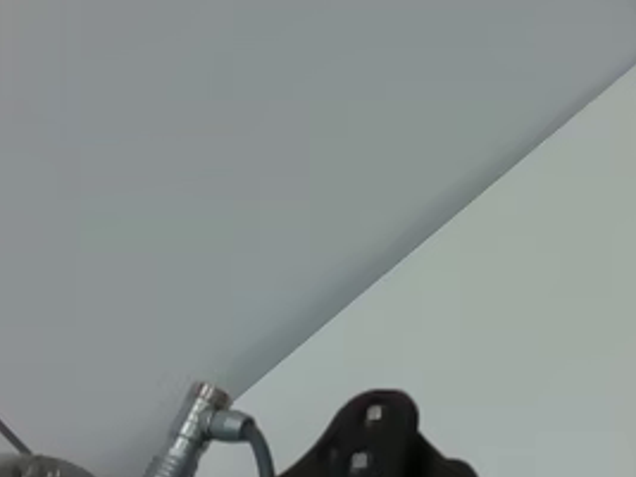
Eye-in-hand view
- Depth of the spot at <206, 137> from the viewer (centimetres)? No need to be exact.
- I'd say 72 centimetres.
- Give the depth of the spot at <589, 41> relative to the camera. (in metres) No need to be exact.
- It's 0.79 metres away.
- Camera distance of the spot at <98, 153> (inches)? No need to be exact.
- Its depth is about 28 inches.
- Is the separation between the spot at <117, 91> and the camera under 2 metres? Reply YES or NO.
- YES
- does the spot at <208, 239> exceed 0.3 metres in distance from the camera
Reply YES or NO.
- YES
